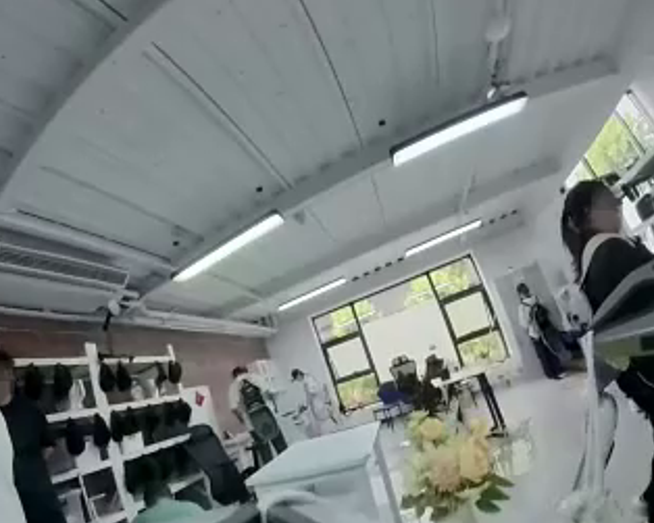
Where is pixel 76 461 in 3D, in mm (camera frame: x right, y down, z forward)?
(-1814, 1363, 1515)

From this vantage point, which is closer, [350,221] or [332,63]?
[332,63]

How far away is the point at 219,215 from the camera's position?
309.6 cm

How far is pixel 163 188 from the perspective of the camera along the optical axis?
2.426 metres

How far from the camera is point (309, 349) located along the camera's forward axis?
229.86 inches

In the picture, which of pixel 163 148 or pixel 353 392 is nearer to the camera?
pixel 163 148

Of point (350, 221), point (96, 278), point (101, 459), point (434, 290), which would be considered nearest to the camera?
point (101, 459)

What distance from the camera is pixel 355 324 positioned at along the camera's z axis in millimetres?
5681

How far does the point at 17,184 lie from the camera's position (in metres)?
1.415

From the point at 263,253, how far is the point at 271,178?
1501 mm

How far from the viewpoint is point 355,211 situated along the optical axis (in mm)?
4156

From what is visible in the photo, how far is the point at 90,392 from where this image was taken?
1.983 metres

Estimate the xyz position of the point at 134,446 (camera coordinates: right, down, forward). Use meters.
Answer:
(-1.685, 1.568, 2.102)

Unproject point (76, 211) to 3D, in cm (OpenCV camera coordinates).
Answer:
(-195.3, -52.0, 211.7)

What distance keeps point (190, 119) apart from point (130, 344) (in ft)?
9.321

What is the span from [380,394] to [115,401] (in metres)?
4.467

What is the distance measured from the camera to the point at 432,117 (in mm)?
2982

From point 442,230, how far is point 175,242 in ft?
13.806

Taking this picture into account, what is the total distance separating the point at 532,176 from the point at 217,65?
4667 mm

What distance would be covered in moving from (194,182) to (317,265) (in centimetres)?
287.2

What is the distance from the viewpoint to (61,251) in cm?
215.2

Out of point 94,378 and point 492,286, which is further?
point 492,286

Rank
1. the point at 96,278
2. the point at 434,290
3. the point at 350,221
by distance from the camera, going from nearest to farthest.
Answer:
the point at 96,278, the point at 350,221, the point at 434,290
